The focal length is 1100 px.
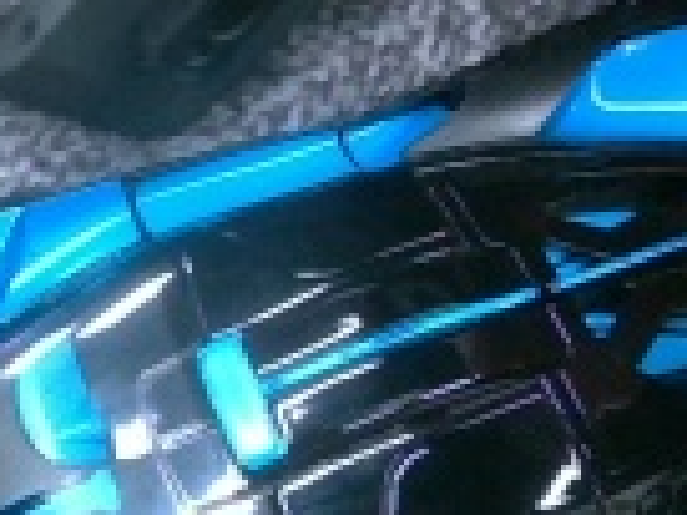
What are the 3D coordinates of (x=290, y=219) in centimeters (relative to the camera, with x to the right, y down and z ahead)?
(-0.5, -0.4, 10.6)

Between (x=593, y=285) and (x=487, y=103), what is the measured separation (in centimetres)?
2.7

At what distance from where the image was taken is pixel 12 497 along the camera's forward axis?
3.68 inches

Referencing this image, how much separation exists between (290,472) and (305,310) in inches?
0.57

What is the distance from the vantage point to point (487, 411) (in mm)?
94

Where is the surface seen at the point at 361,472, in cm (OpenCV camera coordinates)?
(0.1, 1.7, 9.0)

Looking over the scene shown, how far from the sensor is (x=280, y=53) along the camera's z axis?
4.65 inches

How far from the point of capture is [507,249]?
102mm

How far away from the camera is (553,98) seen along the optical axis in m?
0.121

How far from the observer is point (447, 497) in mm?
92

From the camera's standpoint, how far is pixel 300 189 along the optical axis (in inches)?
4.42

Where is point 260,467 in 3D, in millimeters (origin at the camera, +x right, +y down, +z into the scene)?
(-7, 17, 89)

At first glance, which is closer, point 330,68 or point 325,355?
point 325,355

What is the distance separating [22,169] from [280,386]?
4.0 centimetres

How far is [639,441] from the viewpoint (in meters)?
0.098

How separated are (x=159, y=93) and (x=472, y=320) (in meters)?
0.041

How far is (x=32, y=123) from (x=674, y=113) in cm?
6.9

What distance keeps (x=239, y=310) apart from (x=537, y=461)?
0.092 ft

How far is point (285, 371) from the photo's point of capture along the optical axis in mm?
92
